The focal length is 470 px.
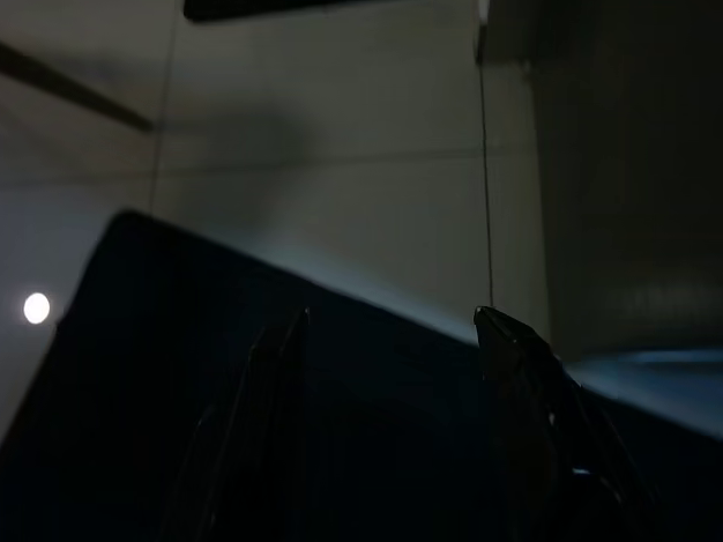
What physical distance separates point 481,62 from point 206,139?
0.530 metres

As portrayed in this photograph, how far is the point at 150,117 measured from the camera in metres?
0.939

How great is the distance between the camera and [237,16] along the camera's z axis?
3.088ft

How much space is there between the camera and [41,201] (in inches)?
36.32

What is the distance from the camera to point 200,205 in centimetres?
88.1

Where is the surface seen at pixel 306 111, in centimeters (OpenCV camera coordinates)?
(-10.2, -29.8, 87.8)

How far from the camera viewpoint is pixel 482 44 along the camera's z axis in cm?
78.0

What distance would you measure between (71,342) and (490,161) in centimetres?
78.9

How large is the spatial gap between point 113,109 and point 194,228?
10.09 inches

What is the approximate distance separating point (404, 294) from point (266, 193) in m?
0.321

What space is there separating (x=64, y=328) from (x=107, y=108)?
39.9 cm

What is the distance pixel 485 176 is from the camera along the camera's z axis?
79.2 cm

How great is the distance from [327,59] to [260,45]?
0.473 feet

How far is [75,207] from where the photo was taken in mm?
924

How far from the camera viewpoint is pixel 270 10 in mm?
929

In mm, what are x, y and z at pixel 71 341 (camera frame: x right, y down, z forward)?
(-506, 123, 819)

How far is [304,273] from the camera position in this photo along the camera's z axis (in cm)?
80.2

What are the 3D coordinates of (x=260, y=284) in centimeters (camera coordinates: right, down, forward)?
(-17.1, 2.4, 80.1)
